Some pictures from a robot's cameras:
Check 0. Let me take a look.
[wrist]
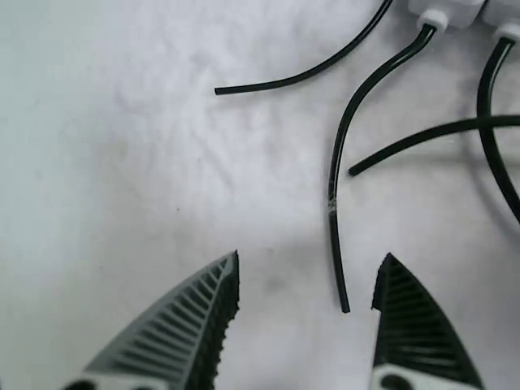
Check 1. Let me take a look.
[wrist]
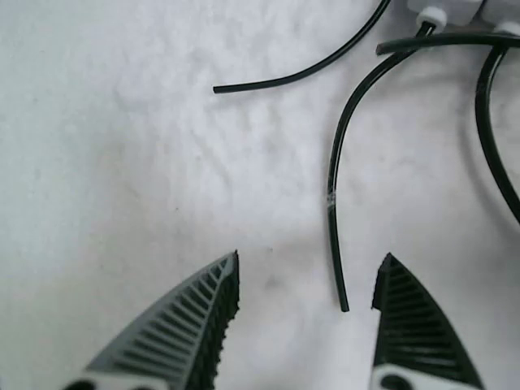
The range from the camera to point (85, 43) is 17.6 cm.
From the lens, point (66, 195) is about 17.2 cm away.
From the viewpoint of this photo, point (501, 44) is 13.2 cm away.
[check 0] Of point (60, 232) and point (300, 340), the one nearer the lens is point (300, 340).
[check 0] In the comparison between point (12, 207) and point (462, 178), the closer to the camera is point (462, 178).
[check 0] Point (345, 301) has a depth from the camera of 14.0 cm.
